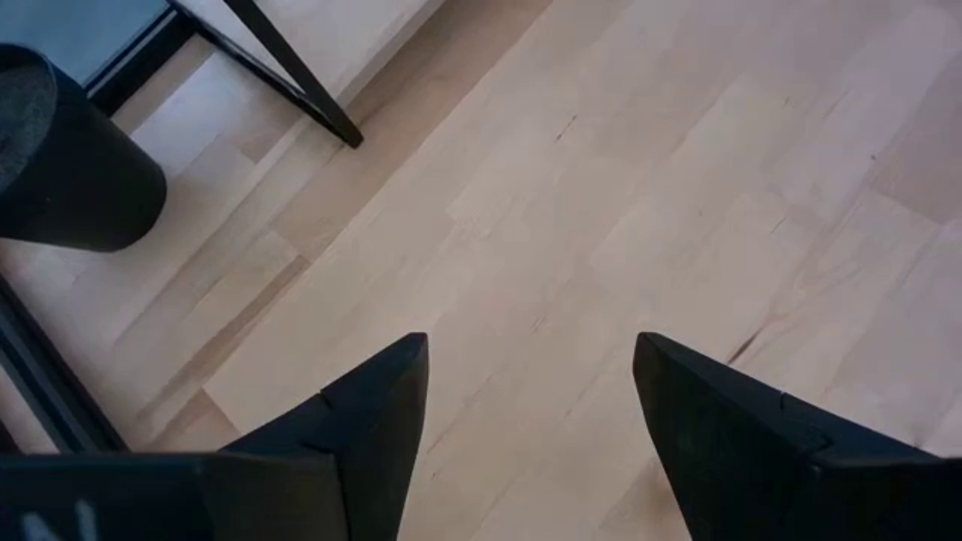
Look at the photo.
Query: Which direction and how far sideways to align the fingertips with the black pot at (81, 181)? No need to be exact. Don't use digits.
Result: left twenty-six centimetres
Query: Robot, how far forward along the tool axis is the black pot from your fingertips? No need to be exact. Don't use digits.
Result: twenty centimetres
